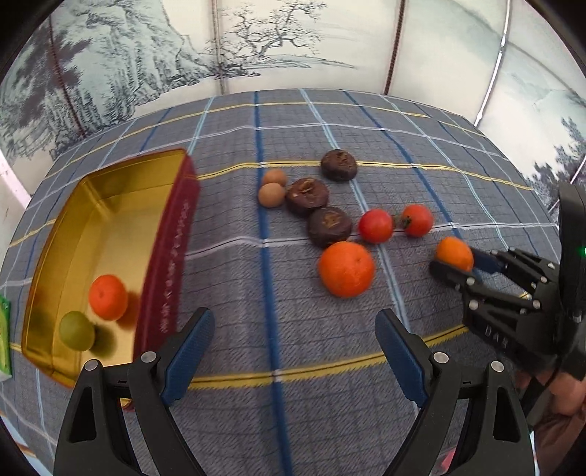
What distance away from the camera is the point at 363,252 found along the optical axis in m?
0.157

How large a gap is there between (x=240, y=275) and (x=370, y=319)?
0.106 meters

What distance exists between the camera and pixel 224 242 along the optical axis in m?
0.188

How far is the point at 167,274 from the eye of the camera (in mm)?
148

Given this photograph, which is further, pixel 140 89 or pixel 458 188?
pixel 140 89

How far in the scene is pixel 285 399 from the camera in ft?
0.420

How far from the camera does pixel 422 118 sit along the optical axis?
397 millimetres

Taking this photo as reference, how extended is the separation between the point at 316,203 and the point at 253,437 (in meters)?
0.189

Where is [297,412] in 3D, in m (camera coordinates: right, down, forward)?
(0.003, 0.111, 0.123)

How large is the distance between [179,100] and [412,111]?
625mm

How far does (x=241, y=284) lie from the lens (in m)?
0.162

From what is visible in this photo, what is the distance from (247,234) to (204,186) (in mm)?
97

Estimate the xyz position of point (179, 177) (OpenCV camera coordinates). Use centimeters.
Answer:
(-10.2, -6.3, 17.6)

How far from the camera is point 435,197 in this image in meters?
0.239

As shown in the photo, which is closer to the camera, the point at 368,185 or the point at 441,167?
the point at 368,185

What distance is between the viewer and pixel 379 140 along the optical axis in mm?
303

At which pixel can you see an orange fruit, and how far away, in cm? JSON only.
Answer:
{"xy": [108, 297], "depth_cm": 13.1}

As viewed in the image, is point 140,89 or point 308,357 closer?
point 308,357
